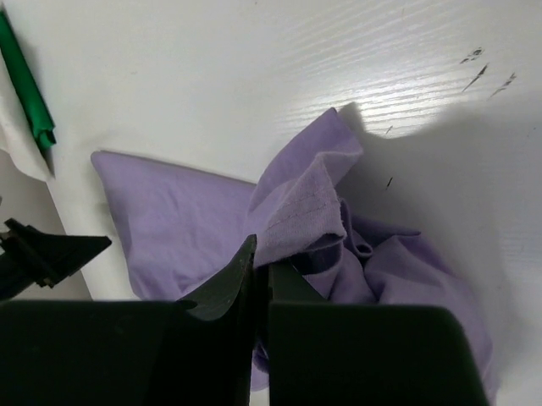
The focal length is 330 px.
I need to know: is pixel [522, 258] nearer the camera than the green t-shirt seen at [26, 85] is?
yes

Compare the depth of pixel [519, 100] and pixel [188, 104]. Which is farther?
Pixel [188, 104] is further away.

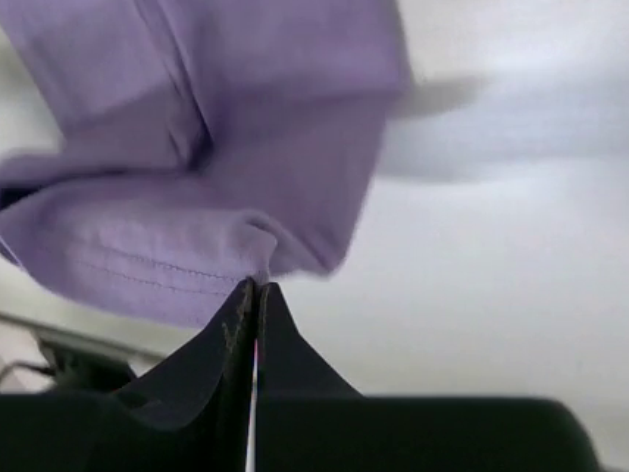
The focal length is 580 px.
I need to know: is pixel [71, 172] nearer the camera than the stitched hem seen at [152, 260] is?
no

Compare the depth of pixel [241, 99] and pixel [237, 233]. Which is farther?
Pixel [241, 99] is further away.

